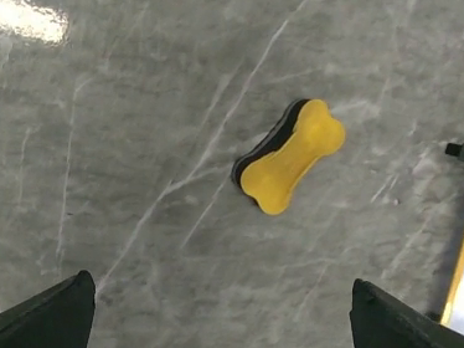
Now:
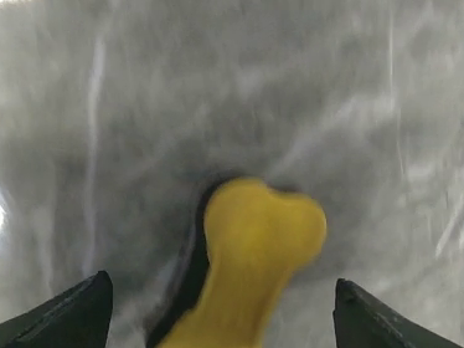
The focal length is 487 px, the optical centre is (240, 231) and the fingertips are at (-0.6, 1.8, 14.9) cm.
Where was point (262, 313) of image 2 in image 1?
[302, 170]
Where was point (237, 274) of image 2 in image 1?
[302, 143]
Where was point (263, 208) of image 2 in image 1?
[324, 118]
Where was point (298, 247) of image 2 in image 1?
[330, 144]
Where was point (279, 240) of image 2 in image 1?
[324, 137]
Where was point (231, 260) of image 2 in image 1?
[302, 135]
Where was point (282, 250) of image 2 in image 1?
[323, 143]
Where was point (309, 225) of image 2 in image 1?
[337, 135]
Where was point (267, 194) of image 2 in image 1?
[327, 113]
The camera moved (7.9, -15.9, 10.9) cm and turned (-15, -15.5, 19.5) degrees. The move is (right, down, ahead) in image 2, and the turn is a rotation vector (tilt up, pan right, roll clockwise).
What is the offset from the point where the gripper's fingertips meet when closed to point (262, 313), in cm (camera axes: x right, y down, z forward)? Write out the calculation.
Match in image 1: (302, 170)
Lens distortion: small
Corrected for the turn = (302, 170) rotated by (15, 15.5, -19.5) degrees = (401, -20)
Parallax in y = -20 - 313 = -333 px
Pixels from centre = -20 - 231 = -251 px
Depth = (focal length * move down - pixels from centre * move ahead) / parallax = (487 * (-15.9) - (-251) * 10.9) / (-333) = (-7743.3 - (-2735.9)) / (-333) = -5007.4 / (-333) = 15.0 cm
Right of the camera = (x - centre x) * depth / focal length = (262 - 240) * 15.0 / 487 = 0.7 cm
Down from the camera = (y - centre y) * depth / focal length = (313 - 231) * 15.0 / 487 = 2.5 cm
Offset = (right, down, depth) - fingertips = (0.7, 2.5, 15.0) - (-0.6, 1.8, 14.9) = (1.3, 0.7, 0.1) cm
Would closing now pinch that exact spot? yes
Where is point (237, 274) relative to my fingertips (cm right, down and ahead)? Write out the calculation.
Match in image 1: (302, 143)
Lens distortion: small
Corrected for the turn = (302, 143) rotated by (15, 15.5, -19.5) degrees = (391, -52)
Parallax in y = -52 - 274 = -326 px
Pixels from centre = -52 - 231 = -283 px
Depth = (focal length * move down - pixels from centre * move ahead) / parallax = (487 * (-15.9) - (-283) * 10.9) / (-326) = (-7743.3 - (-3084.7)) / (-326) = -4658.6 / (-326) = 14.3 cm
Right of the camera = (x - centre x) * depth / focal length = (237 - 240) * 14.3 / 487 = -0.1 cm
Down from the camera = (y - centre y) * depth / focal length = (274 - 231) * 14.3 / 487 = 1.3 cm
Offset = (right, down, depth) - fingertips = (-0.1, 1.3, 14.3) - (-0.6, 1.8, 14.9) = (0.5, -0.5, -0.6) cm
Would closing now pinch that exact spot? yes
